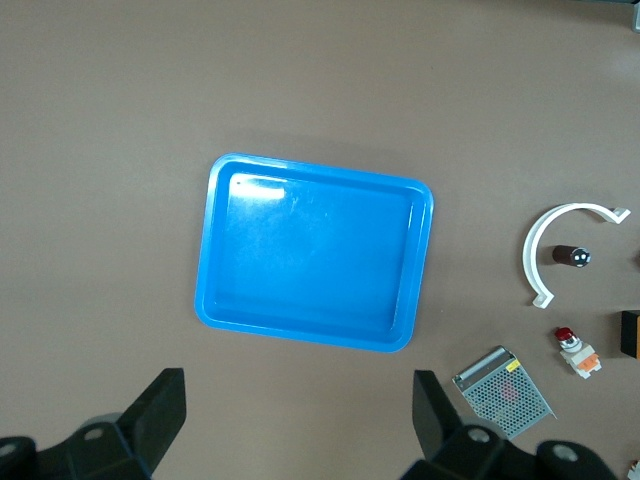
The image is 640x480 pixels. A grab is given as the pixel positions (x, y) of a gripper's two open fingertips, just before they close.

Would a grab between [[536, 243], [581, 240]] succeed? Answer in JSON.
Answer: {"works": false, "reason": "slips"}

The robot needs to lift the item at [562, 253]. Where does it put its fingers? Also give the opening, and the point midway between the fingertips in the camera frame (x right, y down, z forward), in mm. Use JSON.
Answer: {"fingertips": [[564, 271], [571, 239]], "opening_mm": 50, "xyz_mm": [378, 17, 594]}

